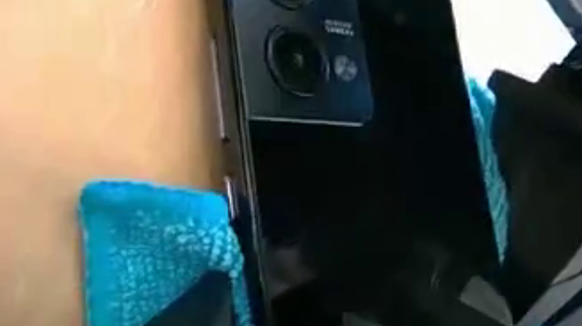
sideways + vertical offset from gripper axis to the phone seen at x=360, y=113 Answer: right 0.9cm / up 2.9cm
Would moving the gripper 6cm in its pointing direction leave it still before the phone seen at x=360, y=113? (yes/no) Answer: no
